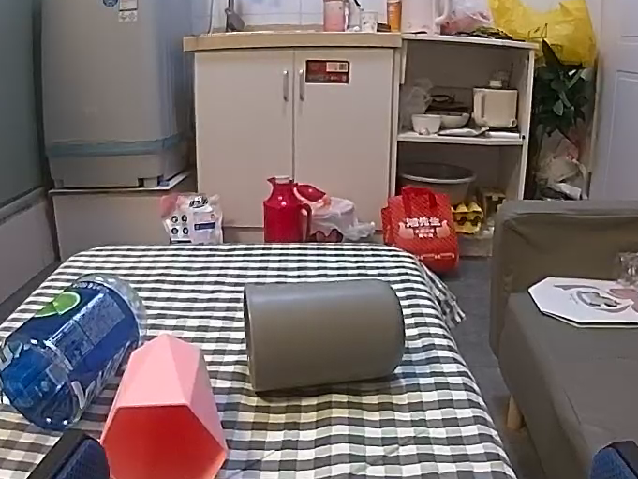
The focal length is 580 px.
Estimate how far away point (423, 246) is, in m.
1.85
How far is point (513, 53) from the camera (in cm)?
200.2
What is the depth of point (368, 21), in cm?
187.1
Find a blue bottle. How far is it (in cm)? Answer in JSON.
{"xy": [52, 364], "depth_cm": 30.6}
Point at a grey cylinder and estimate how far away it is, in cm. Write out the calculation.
Position in the image: (313, 335)
Edge pixels: (247, 340), (402, 325)
Size in the image = √((402 - 247)² + (340 - 325)²) = 156 px
Physical size ≈ 10.0 cm
Distance = focal length · physical size / size in the image = 580 · 10.0 / 156 = 37.2 cm
